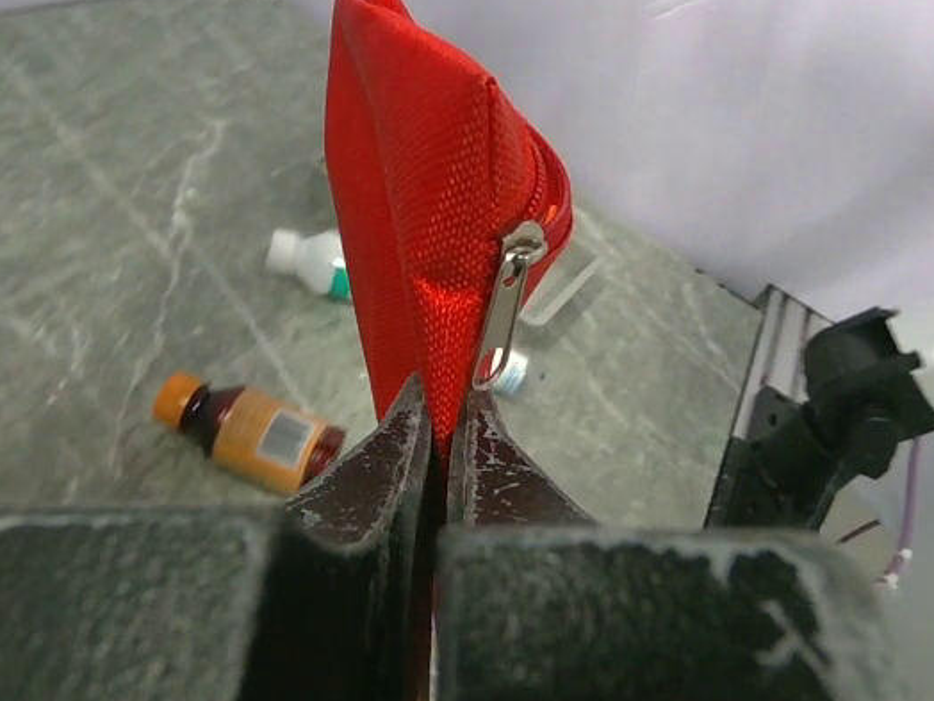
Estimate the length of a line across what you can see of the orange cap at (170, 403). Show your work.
Real span: about 3.0 cm
Opposite edges: (160, 422), (189, 373)
Span in the image = sqrt((189 - 160)^2 + (422 - 373)^2) = 57 px
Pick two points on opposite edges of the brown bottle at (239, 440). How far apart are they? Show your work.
Real span: about 4.3 cm
Opposite edges: (227, 468), (263, 392)
Span in the image = sqrt((263 - 227)^2 + (468 - 392)^2) = 84 px
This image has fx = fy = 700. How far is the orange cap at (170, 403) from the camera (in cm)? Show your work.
Distance = focal length * real span / span in the image = 700 * 3.0 / 57 = 36.8 cm
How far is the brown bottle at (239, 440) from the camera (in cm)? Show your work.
Distance = focal length * real span / span in the image = 700 * 4.3 / 84 = 35.8 cm
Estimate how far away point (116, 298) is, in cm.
43.7
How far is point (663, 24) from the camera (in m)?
0.70
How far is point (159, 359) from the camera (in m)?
0.42
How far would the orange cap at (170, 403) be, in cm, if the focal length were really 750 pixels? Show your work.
Distance = focal length * real span / span in the image = 750 * 3.0 / 57 = 39.5 cm
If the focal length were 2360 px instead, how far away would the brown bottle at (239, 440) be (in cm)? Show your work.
Distance = focal length * real span / span in the image = 2360 * 4.3 / 84 = 120.8 cm
